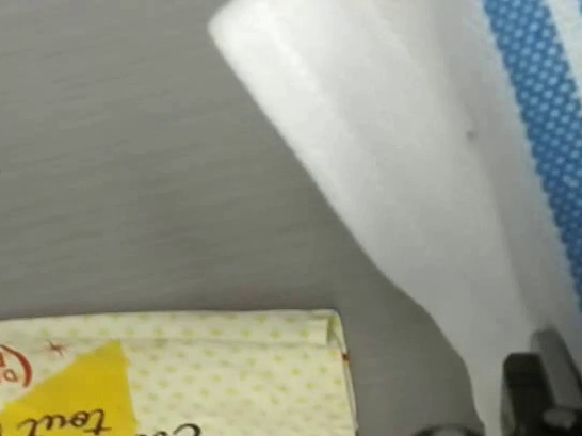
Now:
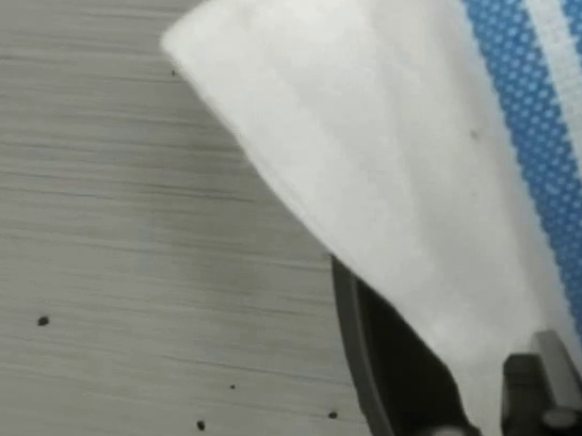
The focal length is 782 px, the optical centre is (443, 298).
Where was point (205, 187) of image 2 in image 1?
out of view
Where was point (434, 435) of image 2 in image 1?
on the gripper
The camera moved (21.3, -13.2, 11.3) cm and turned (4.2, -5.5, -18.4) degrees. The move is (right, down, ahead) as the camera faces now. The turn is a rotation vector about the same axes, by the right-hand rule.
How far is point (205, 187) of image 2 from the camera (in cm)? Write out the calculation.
In image 1: out of view, so can't triangulate
Depth by eye ≈ 25.5 cm
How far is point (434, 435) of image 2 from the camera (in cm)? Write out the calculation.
In image 1: it moves with the camera, so can't triangulate
Depth by eye ≈ 12.1 cm
